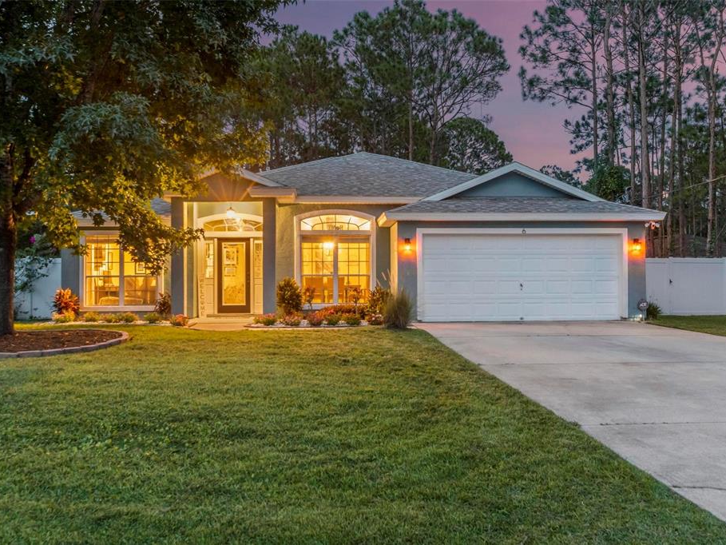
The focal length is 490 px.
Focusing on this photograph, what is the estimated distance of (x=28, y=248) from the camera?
1289 centimetres

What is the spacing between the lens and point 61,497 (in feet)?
9.11

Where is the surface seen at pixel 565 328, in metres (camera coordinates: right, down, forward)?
(4.14, 1.15, 10.00)

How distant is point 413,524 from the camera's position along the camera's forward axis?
2453 mm

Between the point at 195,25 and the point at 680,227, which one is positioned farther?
the point at 680,227

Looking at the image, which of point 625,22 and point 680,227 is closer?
point 625,22

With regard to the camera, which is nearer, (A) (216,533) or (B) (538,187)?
(A) (216,533)

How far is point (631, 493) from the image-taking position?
2779 millimetres

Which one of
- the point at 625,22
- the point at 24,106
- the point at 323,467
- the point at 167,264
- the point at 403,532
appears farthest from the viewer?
the point at 625,22

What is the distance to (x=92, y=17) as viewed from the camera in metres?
7.39

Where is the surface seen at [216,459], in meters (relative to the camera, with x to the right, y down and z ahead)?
(-0.97, 1.24, 3.28)

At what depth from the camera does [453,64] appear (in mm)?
23384

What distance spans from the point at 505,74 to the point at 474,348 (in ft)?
65.5

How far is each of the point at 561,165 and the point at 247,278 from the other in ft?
70.2

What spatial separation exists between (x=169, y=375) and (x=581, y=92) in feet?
79.6

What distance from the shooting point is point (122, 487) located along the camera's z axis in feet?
9.53

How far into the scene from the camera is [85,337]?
25.9 feet

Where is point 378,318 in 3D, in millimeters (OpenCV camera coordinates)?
(332, 999, 10693)

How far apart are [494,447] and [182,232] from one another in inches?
294

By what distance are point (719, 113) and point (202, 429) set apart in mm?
28360

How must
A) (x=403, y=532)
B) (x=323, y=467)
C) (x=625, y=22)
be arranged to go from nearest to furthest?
(x=403, y=532)
(x=323, y=467)
(x=625, y=22)

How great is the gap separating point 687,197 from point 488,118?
37.9ft

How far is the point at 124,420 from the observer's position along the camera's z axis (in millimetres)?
3985
